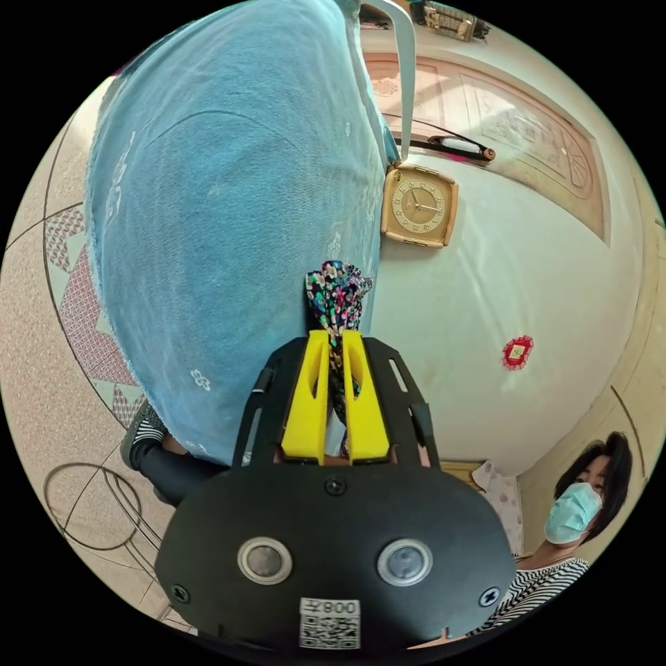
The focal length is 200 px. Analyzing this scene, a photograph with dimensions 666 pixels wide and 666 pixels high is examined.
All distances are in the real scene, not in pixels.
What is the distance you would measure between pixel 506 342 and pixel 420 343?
724mm

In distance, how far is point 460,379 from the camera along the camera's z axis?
1440mm

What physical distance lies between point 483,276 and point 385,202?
2.682ft

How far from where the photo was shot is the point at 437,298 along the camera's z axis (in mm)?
1216

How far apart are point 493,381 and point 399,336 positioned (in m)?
0.988

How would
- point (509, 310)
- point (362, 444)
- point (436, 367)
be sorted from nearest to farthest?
point (362, 444)
point (509, 310)
point (436, 367)

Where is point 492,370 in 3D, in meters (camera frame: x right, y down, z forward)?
(1.323, 0.259, 1.311)

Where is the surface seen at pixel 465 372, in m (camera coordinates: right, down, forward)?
(1.082, 0.272, 1.394)

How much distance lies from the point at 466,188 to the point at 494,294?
2.395 feet

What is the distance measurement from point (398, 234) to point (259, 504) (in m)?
1.192

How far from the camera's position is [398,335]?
1.424 m

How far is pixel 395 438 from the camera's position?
0.211 ft

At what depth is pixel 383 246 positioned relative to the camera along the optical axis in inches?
45.36

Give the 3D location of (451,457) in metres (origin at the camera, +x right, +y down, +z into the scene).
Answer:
(1.474, 1.490, 1.951)

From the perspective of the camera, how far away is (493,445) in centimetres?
168.4

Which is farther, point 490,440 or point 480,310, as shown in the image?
point 490,440

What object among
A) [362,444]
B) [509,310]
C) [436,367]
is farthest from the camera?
[436,367]

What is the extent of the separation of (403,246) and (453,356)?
2.988ft

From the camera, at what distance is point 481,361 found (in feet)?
4.294

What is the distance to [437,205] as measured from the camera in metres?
0.851

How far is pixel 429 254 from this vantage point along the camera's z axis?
43.27 inches

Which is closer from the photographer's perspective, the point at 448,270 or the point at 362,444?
the point at 362,444
